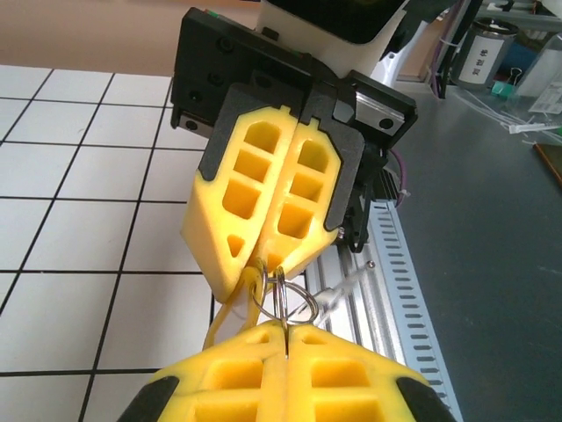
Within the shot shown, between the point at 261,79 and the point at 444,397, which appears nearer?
the point at 261,79

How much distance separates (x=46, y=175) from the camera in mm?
440

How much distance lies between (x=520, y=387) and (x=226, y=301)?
0.364 metres

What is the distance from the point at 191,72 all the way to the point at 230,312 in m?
0.094

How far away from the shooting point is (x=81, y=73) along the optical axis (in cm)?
59.0

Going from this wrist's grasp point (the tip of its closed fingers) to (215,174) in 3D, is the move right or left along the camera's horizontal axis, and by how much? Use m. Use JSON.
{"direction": "left", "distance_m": 0.021}

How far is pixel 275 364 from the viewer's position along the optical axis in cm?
6.9

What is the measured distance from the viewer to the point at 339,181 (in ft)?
0.397

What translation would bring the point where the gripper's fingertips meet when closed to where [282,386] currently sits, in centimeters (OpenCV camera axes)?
(-0.1, -0.3, -3.2)

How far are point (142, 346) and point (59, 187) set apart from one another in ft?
0.786

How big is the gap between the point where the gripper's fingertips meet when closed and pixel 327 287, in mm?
295

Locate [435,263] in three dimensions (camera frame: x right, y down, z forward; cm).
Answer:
(18.8, 6.1, 41.6)

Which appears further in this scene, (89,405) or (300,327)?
(89,405)

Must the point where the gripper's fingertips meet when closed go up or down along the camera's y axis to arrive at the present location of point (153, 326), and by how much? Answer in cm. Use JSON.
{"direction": "down", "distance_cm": 7.6}

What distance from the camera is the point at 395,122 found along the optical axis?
15.1cm

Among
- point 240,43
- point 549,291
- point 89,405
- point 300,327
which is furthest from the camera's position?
point 549,291

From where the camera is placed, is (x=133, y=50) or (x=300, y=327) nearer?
(x=300, y=327)

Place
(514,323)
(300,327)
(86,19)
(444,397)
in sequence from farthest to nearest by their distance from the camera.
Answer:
(86,19)
(514,323)
(444,397)
(300,327)

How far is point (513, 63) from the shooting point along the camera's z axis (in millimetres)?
674

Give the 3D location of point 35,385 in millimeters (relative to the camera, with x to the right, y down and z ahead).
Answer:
(-207, 147, 293)

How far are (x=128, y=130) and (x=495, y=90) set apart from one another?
2.223 ft

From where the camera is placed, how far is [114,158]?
1.544ft

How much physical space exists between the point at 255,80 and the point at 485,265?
0.408m

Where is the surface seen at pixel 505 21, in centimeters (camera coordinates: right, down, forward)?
(42.9, -36.3, 65.3)

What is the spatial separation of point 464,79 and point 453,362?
0.554 m

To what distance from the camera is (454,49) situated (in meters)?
0.631

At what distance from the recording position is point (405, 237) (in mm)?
436
